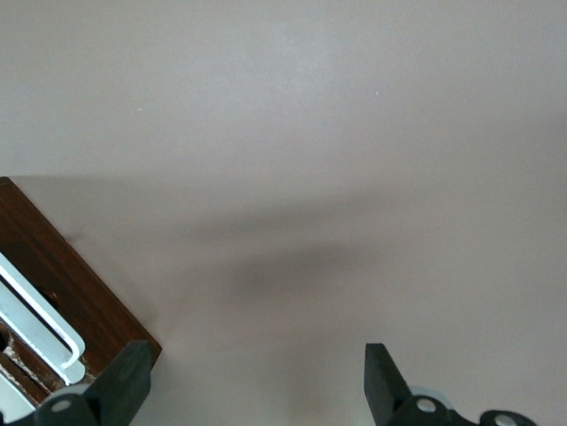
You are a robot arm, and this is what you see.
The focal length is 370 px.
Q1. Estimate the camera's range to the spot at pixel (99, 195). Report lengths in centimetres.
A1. 54.0

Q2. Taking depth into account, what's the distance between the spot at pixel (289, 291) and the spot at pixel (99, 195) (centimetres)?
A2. 32.2

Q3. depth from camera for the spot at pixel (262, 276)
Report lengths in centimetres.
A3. 57.5

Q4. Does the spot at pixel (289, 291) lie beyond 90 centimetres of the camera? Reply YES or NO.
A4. NO

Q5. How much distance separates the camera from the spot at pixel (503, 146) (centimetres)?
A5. 52.6

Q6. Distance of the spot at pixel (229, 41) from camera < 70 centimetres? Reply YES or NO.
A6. YES

